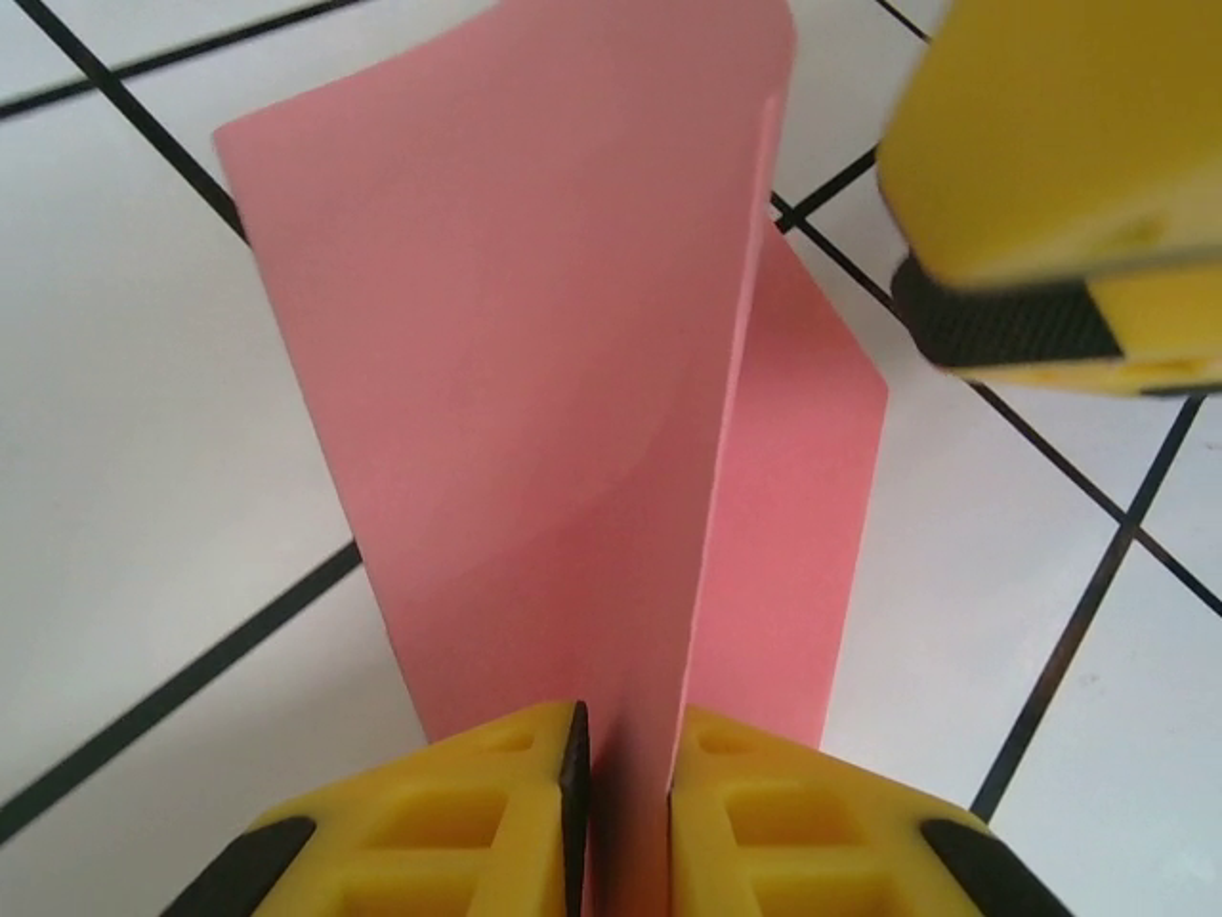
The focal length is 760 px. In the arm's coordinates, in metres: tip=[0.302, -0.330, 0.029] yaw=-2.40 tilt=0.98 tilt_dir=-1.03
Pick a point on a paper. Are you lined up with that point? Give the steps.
Paper: at (554, 383)
Where the gripper would land, going straight down: (578, 757)
Error right in the picture ≈ -0.006 m
Error up in the picture ≈ 0.063 m
Picture right, in the arm's axes = (cos(yaw), sin(yaw)) = (cos(-2.40), sin(-2.40)) = (-0.737, -0.675)
Picture up, in the arm's axes = (-sin(yaw), cos(yaw)) = (0.675, -0.737)
Move = error right × picture right + error up × picture up = -0.006 × (-0.737, -0.675) + 0.063 × (0.675, -0.737) = (0.047, -0.042) m
New position = tip + move = (0.302, -0.330) + (0.047, -0.042) = (0.349, -0.372) m
Distance to move = √(0.047² + (-0.042)²) = 0.063 m
Lined up (within 0.02 m)? 0.063 ≥ 0.02, so no
